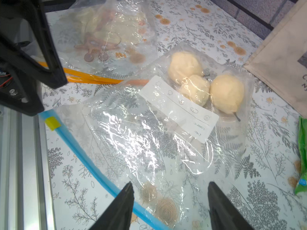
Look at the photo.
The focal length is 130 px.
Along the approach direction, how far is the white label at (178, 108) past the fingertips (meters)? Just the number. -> 0.219
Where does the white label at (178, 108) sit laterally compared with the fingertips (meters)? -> right: 0.020
